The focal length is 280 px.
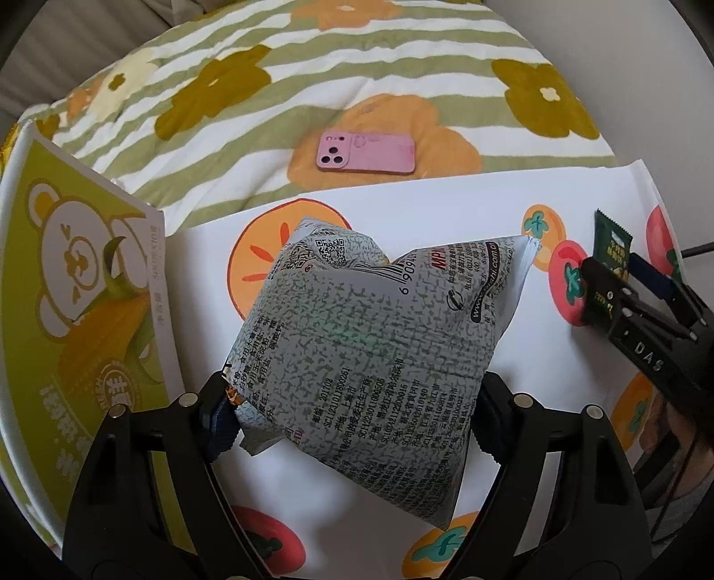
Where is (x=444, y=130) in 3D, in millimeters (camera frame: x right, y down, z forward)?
(142, -240, 387)

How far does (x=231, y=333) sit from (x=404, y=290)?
11.3 centimetres

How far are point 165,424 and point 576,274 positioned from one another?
0.806ft

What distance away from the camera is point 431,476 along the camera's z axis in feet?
0.246

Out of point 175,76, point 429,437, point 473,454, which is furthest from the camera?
point 175,76

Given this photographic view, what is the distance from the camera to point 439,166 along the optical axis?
37.8 cm

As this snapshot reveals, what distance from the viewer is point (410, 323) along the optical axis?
0.089m

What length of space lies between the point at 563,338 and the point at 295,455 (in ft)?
0.635

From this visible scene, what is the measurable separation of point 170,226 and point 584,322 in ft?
1.737

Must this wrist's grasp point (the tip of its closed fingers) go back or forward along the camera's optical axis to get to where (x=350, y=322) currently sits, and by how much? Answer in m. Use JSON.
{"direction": "back", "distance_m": 0.043}

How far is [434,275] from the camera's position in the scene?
3.78 inches

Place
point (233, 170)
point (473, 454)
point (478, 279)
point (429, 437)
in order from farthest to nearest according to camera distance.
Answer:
point (233, 170) > point (473, 454) > point (478, 279) > point (429, 437)

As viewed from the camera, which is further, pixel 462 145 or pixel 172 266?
pixel 462 145

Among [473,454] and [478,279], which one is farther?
[473,454]

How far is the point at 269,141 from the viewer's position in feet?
1.272

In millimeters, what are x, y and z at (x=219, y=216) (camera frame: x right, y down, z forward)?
(-204, -89, 364)

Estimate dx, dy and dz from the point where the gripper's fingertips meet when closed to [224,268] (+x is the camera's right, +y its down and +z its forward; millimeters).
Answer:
(-84, -40, 28)

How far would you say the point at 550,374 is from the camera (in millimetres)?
143

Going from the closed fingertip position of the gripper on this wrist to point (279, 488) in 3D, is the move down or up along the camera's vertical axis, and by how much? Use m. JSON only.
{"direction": "down", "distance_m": 0.104}

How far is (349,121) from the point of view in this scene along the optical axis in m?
0.394

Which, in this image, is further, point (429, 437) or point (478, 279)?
point (478, 279)

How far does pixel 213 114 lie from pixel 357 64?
0.982ft

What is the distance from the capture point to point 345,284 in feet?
0.306

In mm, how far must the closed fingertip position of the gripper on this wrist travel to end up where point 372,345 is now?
47

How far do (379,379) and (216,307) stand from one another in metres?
0.119

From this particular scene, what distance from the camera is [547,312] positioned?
0.152 meters

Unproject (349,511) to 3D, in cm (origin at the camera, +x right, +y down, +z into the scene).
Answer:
(-0.5, 15.4, 13.0)
